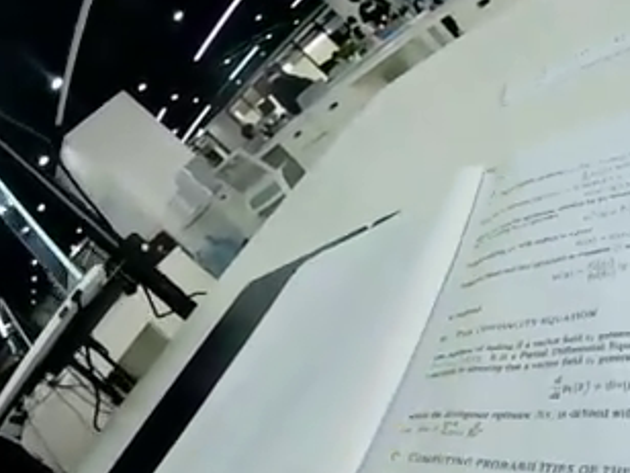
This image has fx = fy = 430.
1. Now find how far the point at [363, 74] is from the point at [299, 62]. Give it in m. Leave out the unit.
3.18
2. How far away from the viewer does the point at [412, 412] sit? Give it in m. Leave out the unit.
0.13
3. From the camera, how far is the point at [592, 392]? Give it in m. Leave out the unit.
0.08
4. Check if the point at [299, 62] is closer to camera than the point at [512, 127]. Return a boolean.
False
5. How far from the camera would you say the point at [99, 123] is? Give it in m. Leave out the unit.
4.34
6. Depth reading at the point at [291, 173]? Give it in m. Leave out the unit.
3.24
